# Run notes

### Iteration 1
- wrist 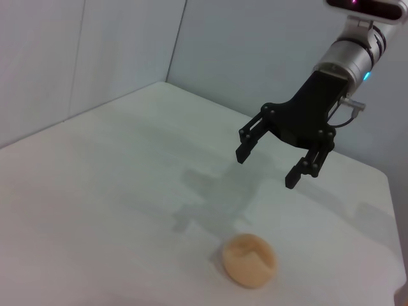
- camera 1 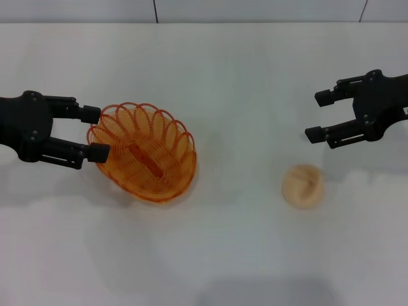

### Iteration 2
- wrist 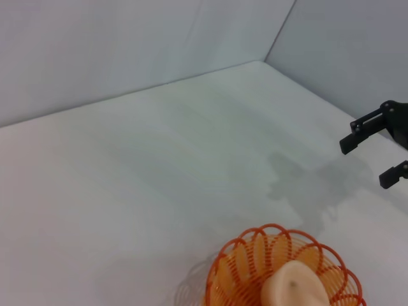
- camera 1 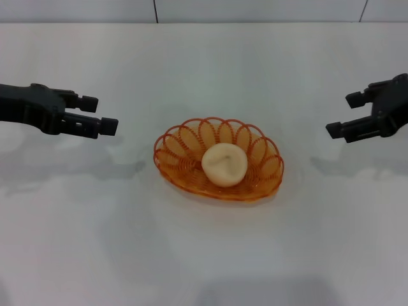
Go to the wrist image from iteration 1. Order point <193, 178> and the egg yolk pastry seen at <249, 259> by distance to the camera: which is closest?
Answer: The egg yolk pastry seen at <249, 259>
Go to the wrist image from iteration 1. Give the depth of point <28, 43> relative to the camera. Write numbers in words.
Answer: Fifty-one centimetres
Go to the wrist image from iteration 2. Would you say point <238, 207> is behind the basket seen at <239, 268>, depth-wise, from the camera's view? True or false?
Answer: True
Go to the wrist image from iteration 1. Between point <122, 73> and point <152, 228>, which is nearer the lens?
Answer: Point <152, 228>
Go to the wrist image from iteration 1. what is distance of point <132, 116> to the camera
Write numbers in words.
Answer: Seventy-six centimetres
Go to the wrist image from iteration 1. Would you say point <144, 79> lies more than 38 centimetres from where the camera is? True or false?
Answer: True
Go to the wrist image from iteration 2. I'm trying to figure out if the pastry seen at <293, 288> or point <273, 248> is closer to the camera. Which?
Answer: The pastry seen at <293, 288>
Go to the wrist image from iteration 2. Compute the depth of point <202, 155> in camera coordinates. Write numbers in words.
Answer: Fifty-four centimetres
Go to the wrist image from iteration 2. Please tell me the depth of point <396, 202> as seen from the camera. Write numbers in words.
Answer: Sixty-five centimetres
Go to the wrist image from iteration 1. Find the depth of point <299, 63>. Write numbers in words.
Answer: Eighty-six centimetres
